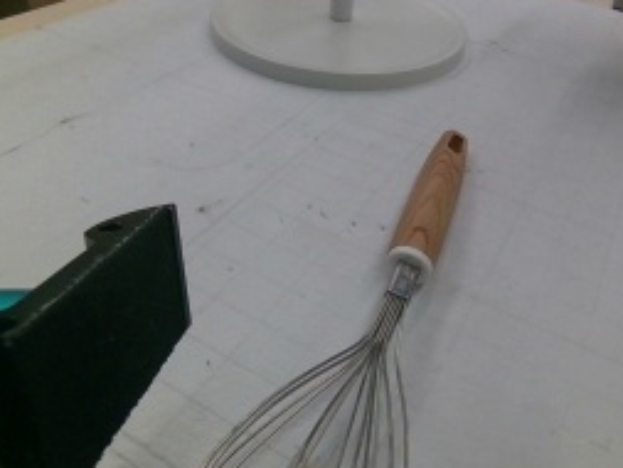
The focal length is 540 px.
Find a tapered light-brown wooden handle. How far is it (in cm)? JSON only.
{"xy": [417, 242], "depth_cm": 22.9}
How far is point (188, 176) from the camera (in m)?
0.28
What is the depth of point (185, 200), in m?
0.27
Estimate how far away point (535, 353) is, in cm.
21.7
